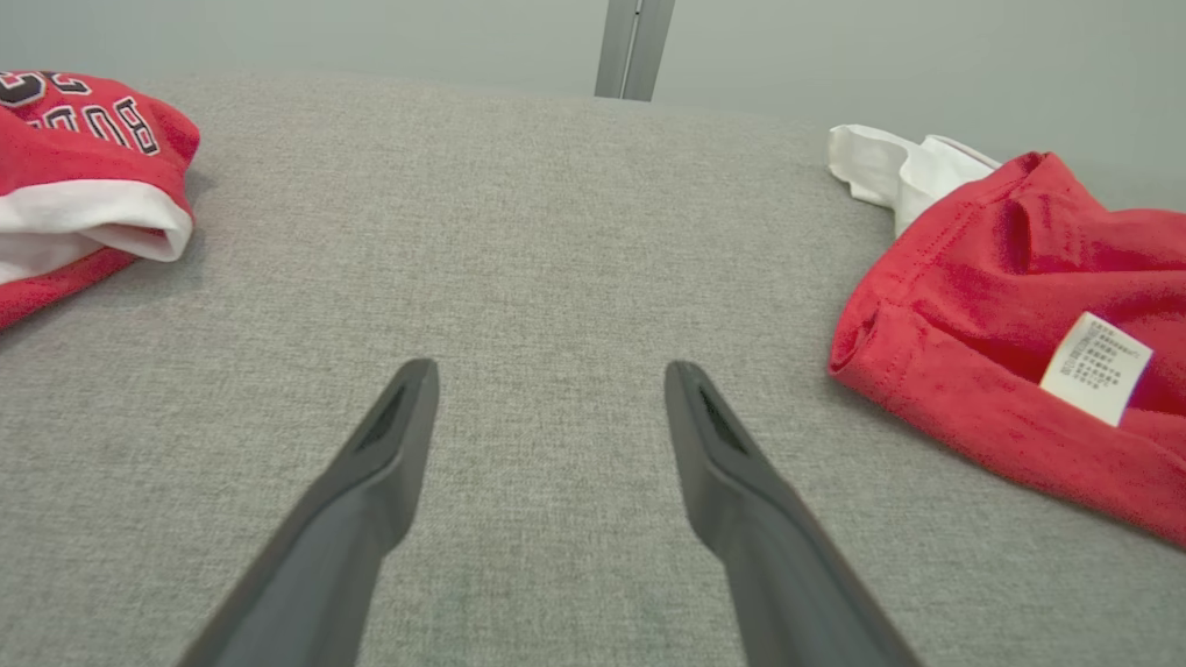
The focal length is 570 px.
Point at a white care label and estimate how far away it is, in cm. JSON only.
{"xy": [1100, 359], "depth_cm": 18.1}
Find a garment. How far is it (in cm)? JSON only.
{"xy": [1017, 257], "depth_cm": 21.6}
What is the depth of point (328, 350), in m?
0.19
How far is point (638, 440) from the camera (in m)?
0.18
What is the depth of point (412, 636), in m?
0.14
